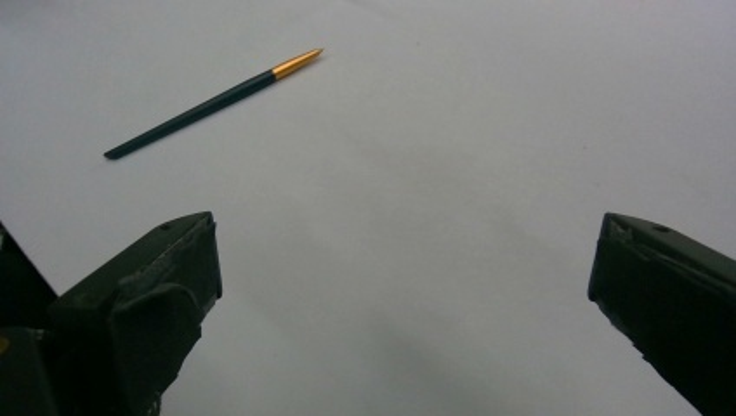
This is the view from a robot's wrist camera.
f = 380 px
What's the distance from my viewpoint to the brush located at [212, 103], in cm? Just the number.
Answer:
23.0
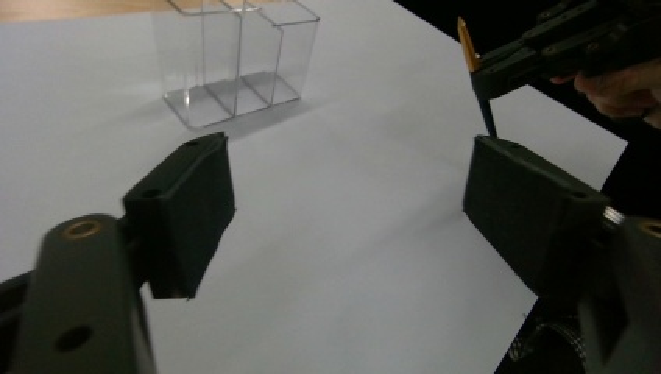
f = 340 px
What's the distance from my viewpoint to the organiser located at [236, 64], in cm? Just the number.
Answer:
27.2
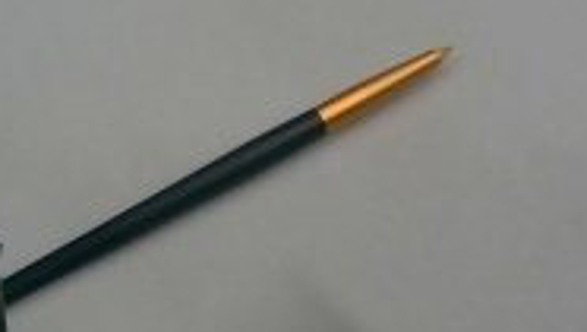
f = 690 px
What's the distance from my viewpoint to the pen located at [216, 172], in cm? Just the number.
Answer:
16.6
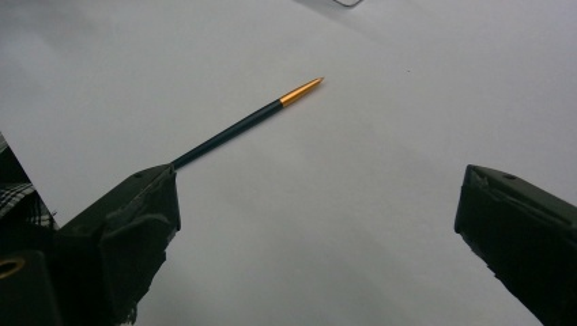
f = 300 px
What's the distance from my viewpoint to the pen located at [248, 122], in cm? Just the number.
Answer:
21.1
